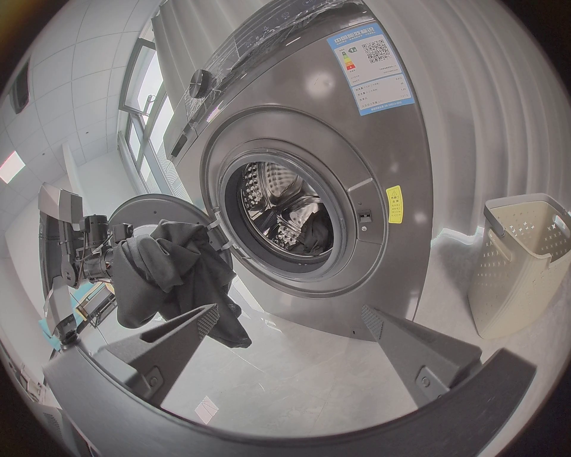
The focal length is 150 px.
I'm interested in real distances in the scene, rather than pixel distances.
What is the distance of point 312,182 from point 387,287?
9.51 inches

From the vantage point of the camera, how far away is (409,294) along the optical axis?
0.764 ft

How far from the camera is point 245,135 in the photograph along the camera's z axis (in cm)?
24.4

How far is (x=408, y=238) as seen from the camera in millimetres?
190

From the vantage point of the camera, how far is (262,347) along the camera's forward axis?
0.525 m

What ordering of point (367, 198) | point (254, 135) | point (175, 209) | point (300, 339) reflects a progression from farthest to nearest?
point (300, 339), point (175, 209), point (254, 135), point (367, 198)

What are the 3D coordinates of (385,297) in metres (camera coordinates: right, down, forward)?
(0.204, 0.145, 0.269)

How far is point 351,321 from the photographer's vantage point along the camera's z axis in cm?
37.4

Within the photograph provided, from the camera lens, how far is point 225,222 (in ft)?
1.391

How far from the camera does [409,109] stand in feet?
0.371

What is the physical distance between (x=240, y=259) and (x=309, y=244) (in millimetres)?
232

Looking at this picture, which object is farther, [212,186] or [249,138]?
[212,186]

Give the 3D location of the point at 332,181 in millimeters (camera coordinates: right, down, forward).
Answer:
(68, -68, 216)

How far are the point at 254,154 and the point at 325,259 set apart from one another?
28.0 centimetres

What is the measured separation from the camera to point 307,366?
40.6cm

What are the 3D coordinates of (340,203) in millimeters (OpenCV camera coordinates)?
(82, -38, 227)

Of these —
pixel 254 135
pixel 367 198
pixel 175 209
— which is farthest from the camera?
pixel 175 209

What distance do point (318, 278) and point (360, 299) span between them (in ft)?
0.359

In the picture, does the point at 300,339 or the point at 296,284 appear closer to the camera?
the point at 296,284

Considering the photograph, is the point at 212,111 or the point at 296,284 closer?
the point at 212,111

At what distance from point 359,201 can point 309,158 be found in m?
0.097

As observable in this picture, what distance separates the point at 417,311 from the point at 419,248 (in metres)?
0.179

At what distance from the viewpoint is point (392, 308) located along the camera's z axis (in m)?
0.274
